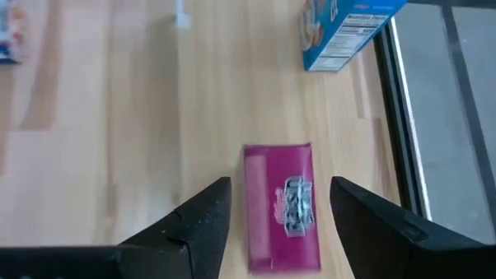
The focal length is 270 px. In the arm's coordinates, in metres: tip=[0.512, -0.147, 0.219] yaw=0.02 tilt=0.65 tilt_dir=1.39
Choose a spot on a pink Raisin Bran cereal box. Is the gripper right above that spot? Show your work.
Pink Raisin Bran cereal box: pixel (278, 166)
Going straight down, the gripper lands at: (268, 200)
Gap right in the picture: about 0.005 m
Gap up in the picture: about 0.019 m
Picture right, in the arm's axes = (cos(yaw), sin(yaw)) = (cos(0.02), sin(0.02)) = (1.000, 0.020)
Picture up, in the arm's axes = (-sin(yaw), cos(yaw)) = (-0.020, 1.000)
Move = gap right * picture right + gap up * picture up = 0.005 * (1.000, 0.020) + 0.019 * (-0.020, 1.000) = (0.005, 0.019) m
Goal = tip + move = (0.512, -0.147) + (0.005, 0.019) = (0.517, -0.128) m
Distance to move = sqrt(0.005^2 + 0.019^2) = 0.01965 m
Lined up (within 0.02 m)? 0.01965 < 0.02, so yes
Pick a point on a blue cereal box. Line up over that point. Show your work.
Blue cereal box: pixel (341, 22)
Going straight down, the gripper lands at: (268, 200)
Gap right in the picture: about 0.064 m
Gap up in the picture: about 0.147 m
Picture right, in the arm's axes = (cos(yaw), sin(yaw)) = (cos(0.02), sin(0.02)) = (1.000, 0.020)
Picture up, in the arm's axes = (-sin(yaw), cos(yaw)) = (-0.020, 1.000)
Move = gap right * picture right + gap up * picture up = 0.064 * (1.000, 0.020) + 0.147 * (-0.020, 1.000) = (0.061, 0.148) m
Goal = tip + move = (0.512, -0.147) + (0.061, 0.148) = (0.573, 0.001) m
Distance to move = sqrt(0.061^2 + 0.148^2) = 0.160 m
Lined up to begin with (within 0.02 m)? 0.160 >= 0.02, so no
